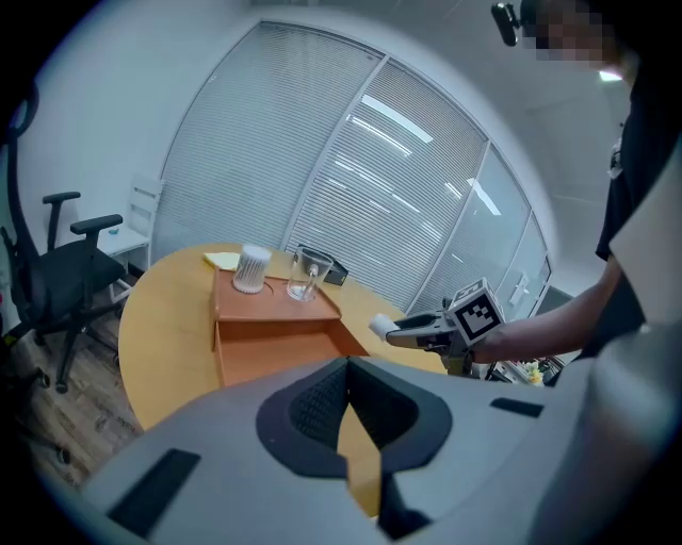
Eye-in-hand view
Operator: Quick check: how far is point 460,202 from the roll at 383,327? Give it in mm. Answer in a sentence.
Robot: It comes to 1326mm.
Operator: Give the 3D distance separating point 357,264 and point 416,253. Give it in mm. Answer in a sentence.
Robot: It's about 457mm.
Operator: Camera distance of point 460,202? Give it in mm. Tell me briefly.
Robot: 1050mm from the camera.
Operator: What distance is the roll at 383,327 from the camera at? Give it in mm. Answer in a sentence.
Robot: It's about 296mm away.
